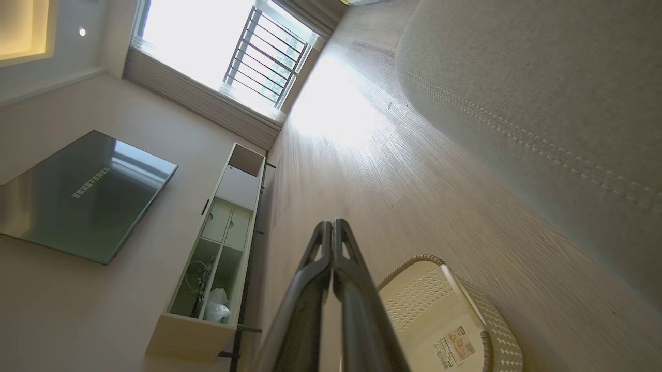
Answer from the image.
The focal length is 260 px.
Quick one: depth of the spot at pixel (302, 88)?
around 328.2cm
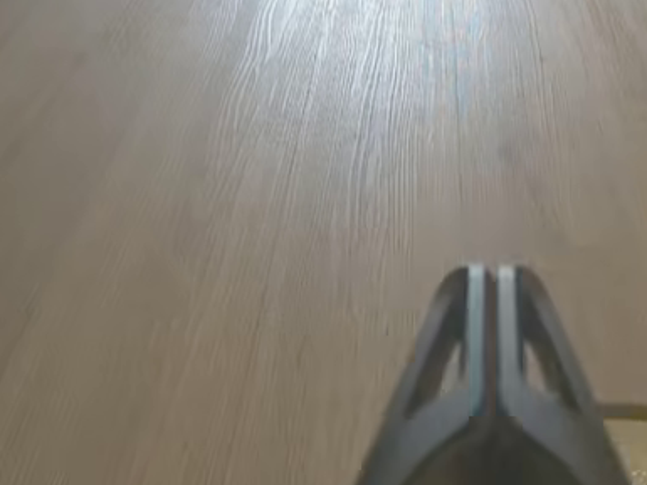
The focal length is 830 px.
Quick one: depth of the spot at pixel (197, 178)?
around 88.0cm
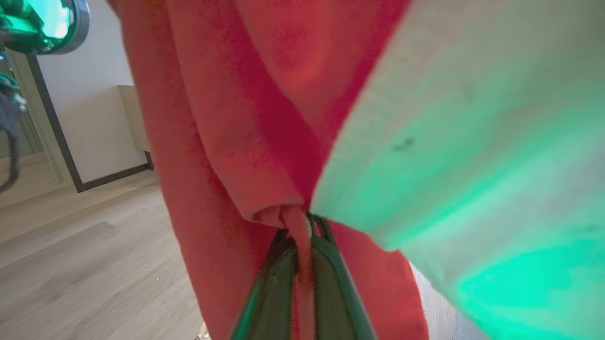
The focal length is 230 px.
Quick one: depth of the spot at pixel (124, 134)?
around 133.7cm
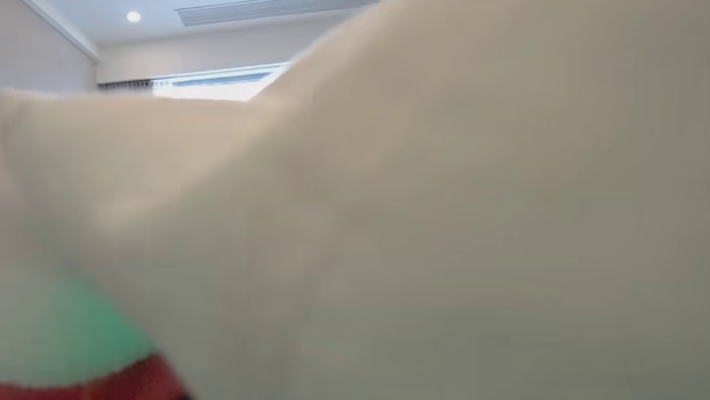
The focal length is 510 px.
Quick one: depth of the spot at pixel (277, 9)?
around 327.6cm
